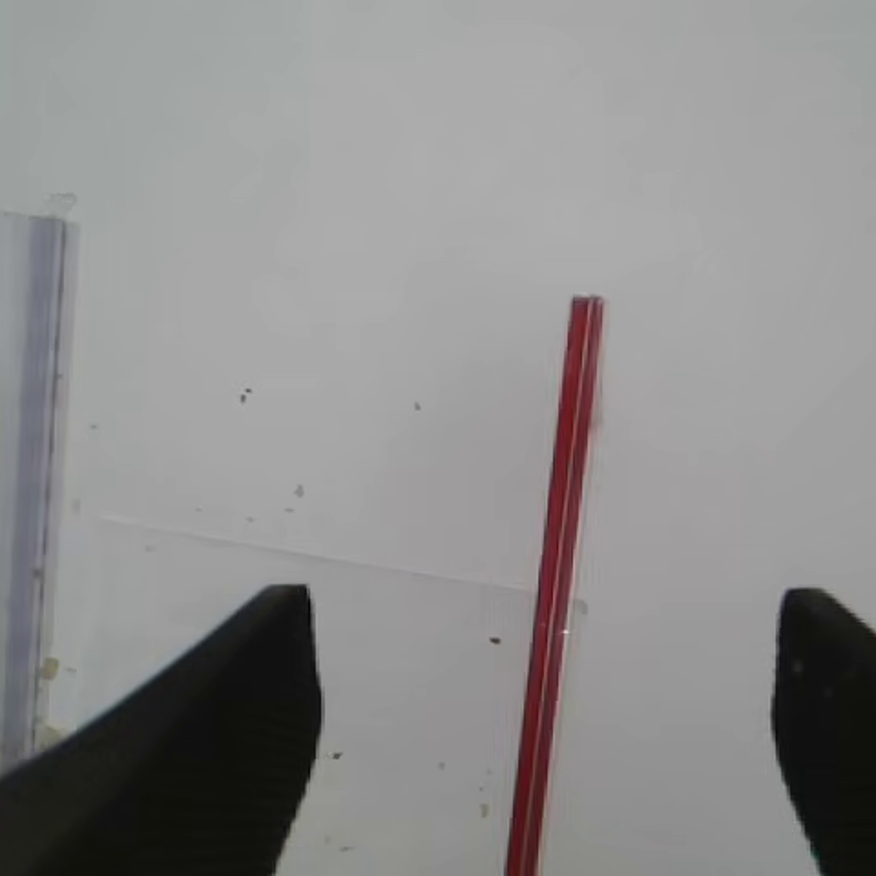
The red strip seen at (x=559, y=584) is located 17.2 centimetres from the end effector's fingertips.
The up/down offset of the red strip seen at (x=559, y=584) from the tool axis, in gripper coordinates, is 8.5 centimetres down.
